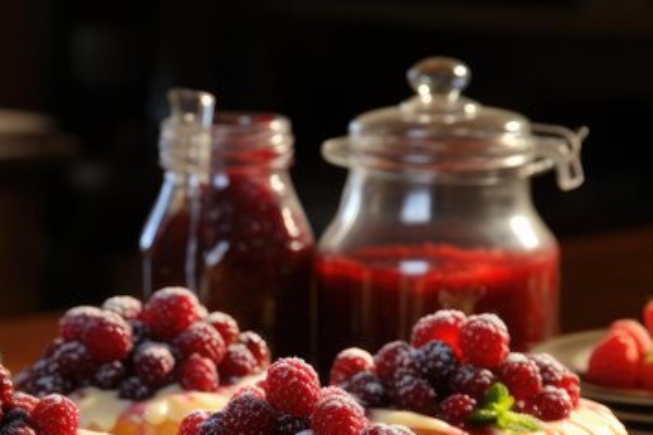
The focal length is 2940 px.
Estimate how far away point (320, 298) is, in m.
1.151
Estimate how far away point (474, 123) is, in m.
1.131
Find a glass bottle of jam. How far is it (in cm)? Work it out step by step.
Pixel: (441, 215)
Opposite edges: (327, 362), (510, 112)
Apparent size = √((510 − 327)² + (362 − 112)²) = 310 px
Real size ≈ 12.0 cm
Depth = focal length × real size / apparent size = 2940 × 12.0 / 310 = 113.8 cm
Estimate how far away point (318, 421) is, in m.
0.875
